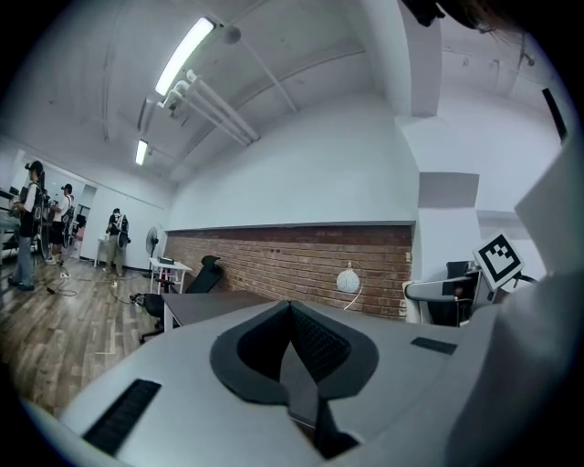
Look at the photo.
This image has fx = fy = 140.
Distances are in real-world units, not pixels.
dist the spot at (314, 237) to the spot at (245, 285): 0.89 m
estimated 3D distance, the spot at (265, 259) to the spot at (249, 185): 0.89 m
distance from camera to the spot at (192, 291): 1.41 m
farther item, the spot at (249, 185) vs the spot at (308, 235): the spot at (249, 185)
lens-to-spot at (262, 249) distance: 1.40 m
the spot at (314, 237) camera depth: 1.14 m
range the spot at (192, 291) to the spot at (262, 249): 1.06 m
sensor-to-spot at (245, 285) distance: 1.40 m
